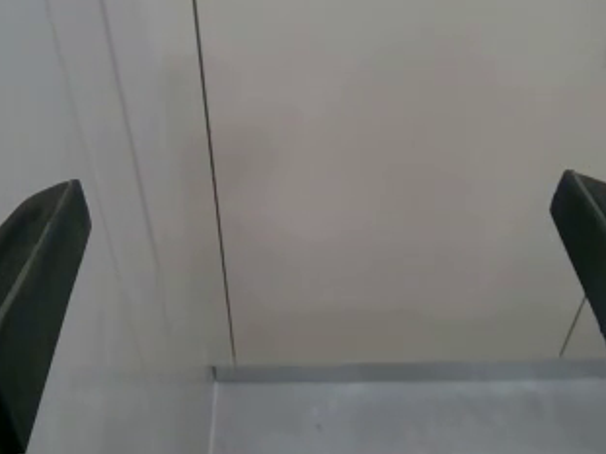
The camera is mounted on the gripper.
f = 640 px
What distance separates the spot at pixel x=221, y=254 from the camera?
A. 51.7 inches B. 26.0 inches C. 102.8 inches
B
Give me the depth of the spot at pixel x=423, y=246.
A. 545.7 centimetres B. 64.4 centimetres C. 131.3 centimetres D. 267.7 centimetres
B
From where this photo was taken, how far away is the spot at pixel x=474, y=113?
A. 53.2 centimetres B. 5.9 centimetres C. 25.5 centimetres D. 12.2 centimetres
A
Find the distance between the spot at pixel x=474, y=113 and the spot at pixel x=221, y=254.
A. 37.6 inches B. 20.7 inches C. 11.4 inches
C
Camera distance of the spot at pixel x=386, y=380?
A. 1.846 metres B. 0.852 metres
B
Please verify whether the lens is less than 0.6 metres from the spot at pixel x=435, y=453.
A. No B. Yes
A
